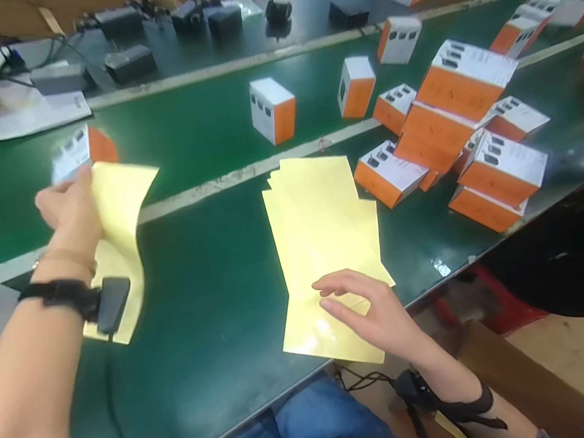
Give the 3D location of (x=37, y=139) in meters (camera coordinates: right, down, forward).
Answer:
(-0.652, -0.204, 0.689)

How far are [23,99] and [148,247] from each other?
639mm

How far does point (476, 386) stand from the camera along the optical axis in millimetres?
334

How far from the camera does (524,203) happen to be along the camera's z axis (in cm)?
49.1

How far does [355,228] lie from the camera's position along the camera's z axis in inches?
22.13

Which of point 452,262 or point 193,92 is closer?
point 452,262

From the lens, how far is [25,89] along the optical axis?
2.473 feet

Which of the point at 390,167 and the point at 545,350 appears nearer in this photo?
the point at 390,167

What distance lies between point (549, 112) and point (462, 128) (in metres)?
0.845

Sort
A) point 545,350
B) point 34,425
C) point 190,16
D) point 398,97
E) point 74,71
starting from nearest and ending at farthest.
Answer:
point 34,425 < point 398,97 < point 74,71 < point 190,16 < point 545,350

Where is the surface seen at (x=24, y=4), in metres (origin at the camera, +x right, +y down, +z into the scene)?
(-1.719, -1.377, 1.729)

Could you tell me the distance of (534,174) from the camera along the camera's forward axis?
1.529 ft

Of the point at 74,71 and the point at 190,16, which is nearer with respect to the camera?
the point at 74,71

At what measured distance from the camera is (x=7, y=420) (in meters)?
0.232

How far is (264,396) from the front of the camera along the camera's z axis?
1.294ft

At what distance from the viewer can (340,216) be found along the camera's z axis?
58.5 cm

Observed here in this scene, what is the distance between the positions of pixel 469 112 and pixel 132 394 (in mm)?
684

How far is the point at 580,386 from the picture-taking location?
1123mm

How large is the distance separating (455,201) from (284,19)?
88.3cm

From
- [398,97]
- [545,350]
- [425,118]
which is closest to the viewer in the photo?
[425,118]

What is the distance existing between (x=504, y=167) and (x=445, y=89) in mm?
183

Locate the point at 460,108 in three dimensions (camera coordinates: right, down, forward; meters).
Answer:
(0.274, -0.179, 0.434)

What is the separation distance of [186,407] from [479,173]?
635 millimetres
